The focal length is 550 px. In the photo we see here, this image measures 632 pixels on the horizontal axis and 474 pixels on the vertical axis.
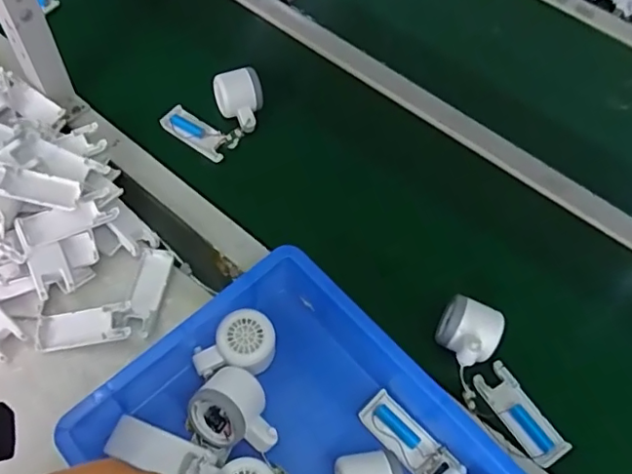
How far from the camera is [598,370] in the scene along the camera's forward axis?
2.591ft

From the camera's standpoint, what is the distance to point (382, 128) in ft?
2.624

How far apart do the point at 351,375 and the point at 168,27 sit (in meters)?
0.652

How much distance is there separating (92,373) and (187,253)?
0.174 m

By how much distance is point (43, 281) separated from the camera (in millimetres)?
568

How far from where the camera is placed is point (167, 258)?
61.8cm

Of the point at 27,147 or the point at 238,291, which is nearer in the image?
the point at 238,291

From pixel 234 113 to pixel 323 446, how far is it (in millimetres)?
429

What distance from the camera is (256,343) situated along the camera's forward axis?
53.0 centimetres

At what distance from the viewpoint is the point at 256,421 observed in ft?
1.668

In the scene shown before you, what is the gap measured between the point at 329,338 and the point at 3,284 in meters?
0.349

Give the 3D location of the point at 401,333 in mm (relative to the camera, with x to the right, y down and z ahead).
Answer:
(95, 109, 632)

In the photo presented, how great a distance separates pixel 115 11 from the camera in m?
0.906

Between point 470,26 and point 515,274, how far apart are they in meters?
0.420

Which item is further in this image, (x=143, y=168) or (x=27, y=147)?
(x=143, y=168)

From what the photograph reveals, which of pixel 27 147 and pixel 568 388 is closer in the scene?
pixel 27 147

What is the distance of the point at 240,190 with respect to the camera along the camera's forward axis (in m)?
0.747

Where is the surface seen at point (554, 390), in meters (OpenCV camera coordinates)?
(0.329, 0.213, 0.796)

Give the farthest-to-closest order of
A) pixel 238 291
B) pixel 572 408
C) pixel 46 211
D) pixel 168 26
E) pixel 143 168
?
pixel 168 26 → pixel 572 408 → pixel 143 168 → pixel 46 211 → pixel 238 291

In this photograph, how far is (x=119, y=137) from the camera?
709 millimetres

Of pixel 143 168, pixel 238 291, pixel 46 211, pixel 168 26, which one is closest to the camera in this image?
pixel 238 291

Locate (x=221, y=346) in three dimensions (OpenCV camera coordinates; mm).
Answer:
(-92, 107, 529)

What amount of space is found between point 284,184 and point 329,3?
31.1 cm
